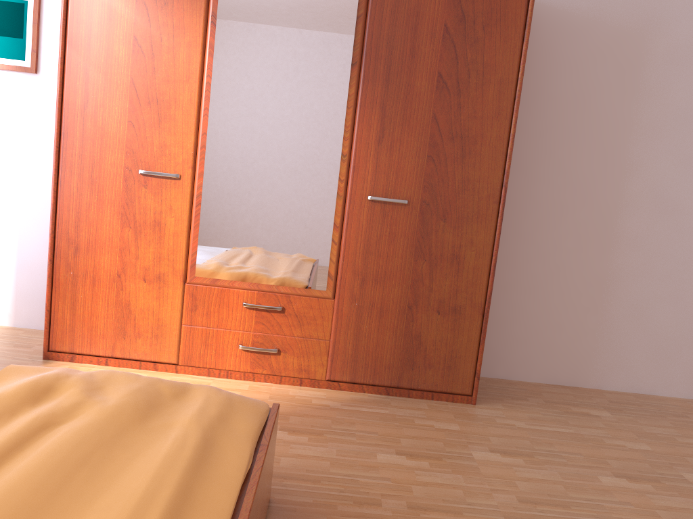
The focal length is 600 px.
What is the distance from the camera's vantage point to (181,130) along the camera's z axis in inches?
104

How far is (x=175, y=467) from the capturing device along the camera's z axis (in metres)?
1.23

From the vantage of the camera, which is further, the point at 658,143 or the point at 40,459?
the point at 658,143

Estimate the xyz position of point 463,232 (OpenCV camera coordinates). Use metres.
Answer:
(0.53, -0.12, 2.71)

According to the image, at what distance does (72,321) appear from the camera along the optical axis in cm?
274

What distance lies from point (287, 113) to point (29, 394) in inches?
63.0

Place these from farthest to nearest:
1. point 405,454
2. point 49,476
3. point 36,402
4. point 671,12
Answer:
1. point 671,12
2. point 405,454
3. point 36,402
4. point 49,476

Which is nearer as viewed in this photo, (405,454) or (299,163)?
(405,454)

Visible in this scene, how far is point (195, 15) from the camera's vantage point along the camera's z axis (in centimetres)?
258

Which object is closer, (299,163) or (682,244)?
(299,163)

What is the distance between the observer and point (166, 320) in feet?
9.00

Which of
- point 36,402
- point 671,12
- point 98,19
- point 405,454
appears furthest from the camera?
point 671,12

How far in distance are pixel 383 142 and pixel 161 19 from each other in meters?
1.09

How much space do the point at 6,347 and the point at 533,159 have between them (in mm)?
2783

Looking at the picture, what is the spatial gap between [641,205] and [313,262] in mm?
1791

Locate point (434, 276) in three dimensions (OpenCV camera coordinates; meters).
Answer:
(0.40, 0.08, 2.74)

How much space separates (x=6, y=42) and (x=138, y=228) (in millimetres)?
1272

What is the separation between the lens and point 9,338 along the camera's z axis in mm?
3001

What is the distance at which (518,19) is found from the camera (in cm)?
260

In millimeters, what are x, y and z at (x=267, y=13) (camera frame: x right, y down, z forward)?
(-339, -1060, 2579)

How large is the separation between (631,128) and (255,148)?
1947mm

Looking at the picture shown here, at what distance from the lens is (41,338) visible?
307 cm

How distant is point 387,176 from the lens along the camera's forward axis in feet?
8.78
